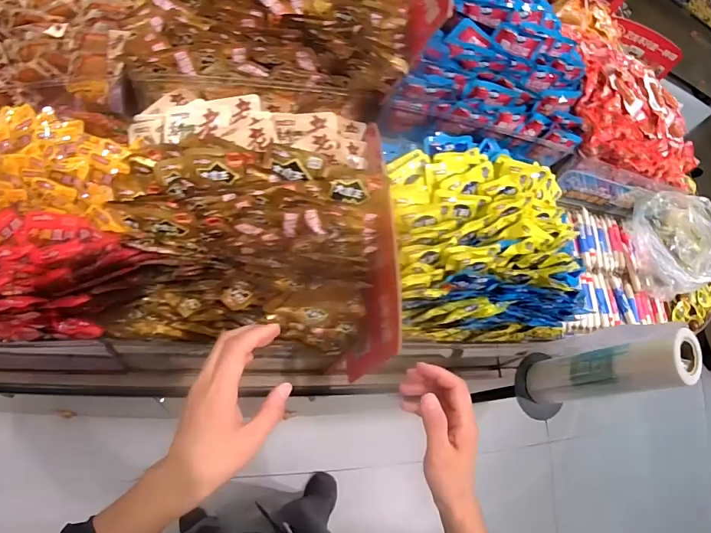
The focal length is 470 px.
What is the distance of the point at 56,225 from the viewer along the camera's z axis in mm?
373

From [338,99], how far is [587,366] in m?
0.43

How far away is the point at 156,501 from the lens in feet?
0.96

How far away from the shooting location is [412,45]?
454 millimetres

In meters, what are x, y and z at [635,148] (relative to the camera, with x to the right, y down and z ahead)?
(0.414, -0.191, 0.606)

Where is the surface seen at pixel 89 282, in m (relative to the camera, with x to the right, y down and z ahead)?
(-0.264, 0.008, 0.416)

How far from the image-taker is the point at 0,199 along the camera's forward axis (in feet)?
1.17

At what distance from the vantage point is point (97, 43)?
0.39m

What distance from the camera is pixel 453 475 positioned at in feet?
1.15

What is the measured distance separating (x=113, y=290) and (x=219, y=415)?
20.1 cm

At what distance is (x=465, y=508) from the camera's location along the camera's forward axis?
1.148ft

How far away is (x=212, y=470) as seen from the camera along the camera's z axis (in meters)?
0.30

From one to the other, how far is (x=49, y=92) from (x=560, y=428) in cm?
168.5

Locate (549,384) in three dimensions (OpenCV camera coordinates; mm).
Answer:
(250, 149, 560)

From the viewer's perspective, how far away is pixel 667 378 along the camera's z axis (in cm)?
39.1

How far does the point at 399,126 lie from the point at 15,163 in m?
0.44
